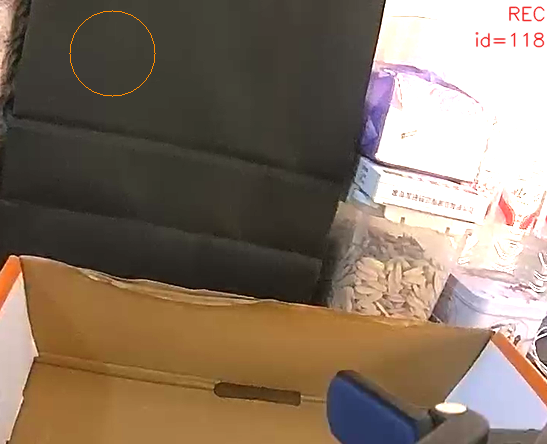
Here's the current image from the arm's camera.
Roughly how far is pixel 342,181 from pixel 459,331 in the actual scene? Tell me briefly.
Approximately 14.3cm.
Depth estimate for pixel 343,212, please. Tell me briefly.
Roughly 46.1cm from the viewpoint.
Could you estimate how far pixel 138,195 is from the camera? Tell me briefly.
Its depth is about 41.8cm.
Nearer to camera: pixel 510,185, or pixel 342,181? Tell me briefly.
The closer one is pixel 342,181.
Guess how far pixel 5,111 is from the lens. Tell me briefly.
Somewhere near 39.4cm.
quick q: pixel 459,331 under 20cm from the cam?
no
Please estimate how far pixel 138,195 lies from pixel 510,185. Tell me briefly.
Just about 37.5cm.
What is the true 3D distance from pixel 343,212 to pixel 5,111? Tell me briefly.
Close to 28.0cm.
